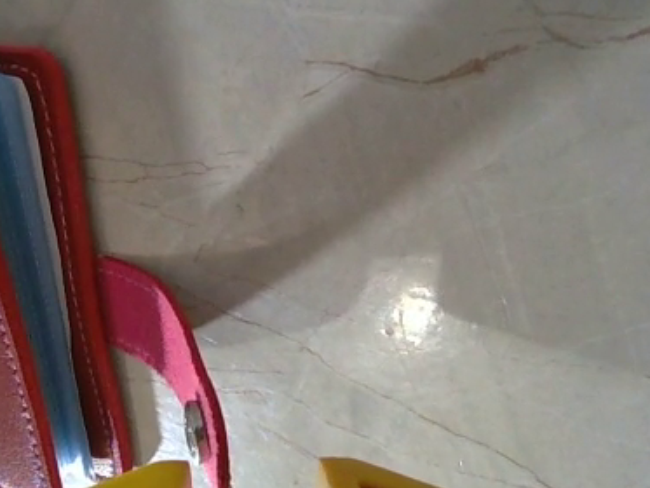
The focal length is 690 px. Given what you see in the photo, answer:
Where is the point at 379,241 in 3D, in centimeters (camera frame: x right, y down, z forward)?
(0.8, 0.0, 10.9)

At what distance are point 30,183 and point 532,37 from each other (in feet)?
0.29

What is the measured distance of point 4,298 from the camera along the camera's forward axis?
121 millimetres

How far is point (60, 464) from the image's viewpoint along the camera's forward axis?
0.490 feet

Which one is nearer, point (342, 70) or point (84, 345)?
point (342, 70)

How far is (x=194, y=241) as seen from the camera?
12.4 cm

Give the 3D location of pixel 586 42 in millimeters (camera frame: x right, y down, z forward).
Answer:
(31, -24, 87)

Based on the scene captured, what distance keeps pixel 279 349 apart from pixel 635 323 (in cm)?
5.8

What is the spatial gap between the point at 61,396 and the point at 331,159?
8.3 centimetres

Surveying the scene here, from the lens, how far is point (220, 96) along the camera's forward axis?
109 mm

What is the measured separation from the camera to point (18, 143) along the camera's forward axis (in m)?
0.12

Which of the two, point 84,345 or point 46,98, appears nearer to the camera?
point 46,98

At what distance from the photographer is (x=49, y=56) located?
116 mm

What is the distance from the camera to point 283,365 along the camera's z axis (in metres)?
0.13

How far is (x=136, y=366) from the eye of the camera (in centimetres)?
14.5

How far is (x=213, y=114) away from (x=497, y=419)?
68mm

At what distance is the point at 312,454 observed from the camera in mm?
135

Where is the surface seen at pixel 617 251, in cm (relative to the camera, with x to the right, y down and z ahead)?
(3.9, 0.1, 9.7)

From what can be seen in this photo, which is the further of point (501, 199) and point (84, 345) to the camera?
point (84, 345)

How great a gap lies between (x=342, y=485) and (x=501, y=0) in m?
0.06

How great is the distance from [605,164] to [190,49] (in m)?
0.06
